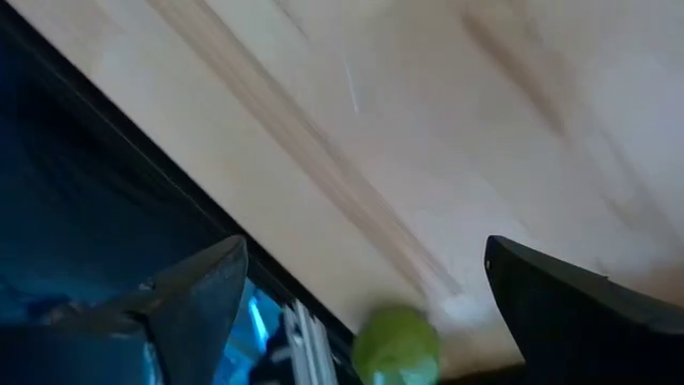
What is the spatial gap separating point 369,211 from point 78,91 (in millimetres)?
194

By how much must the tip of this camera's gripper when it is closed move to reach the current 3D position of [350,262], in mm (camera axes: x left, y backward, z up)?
(6, -115, -26)

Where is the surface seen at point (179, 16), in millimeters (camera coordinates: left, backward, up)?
(81, -170, 87)

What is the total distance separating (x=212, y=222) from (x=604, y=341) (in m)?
0.221

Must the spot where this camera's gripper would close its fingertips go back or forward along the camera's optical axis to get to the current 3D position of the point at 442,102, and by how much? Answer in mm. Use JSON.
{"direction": "forward", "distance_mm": 40}

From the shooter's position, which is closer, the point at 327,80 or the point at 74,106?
the point at 327,80

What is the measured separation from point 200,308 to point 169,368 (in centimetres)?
1.4

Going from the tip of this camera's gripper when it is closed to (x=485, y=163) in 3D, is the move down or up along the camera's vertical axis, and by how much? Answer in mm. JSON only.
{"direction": "up", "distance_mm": 32}

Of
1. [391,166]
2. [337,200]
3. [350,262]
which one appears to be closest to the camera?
[391,166]

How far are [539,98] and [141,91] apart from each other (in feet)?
0.688

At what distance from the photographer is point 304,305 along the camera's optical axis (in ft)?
0.835

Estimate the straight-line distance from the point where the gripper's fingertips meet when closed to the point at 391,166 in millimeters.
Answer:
75

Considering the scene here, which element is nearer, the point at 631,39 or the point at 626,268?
the point at 631,39

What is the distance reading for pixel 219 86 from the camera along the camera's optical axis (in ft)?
0.604

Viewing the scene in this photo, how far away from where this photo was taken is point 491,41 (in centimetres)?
13.1

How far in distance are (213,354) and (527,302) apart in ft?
0.276

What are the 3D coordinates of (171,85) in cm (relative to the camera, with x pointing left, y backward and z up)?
(9.7, -19.5, 6.1)

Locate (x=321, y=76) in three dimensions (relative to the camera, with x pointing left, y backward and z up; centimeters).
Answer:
(1.0, -16.2, 5.4)

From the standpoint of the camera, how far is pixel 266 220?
0.229m

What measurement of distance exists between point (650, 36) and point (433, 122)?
0.252ft

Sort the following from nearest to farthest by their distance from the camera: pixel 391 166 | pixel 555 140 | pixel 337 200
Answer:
pixel 555 140, pixel 391 166, pixel 337 200

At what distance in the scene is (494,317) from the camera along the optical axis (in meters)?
0.206

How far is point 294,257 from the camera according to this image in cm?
23.9

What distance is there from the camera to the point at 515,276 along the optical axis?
10.1 centimetres

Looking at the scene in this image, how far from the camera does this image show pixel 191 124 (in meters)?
0.206

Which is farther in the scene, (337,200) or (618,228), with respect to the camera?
(337,200)

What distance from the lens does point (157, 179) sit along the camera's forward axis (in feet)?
0.761
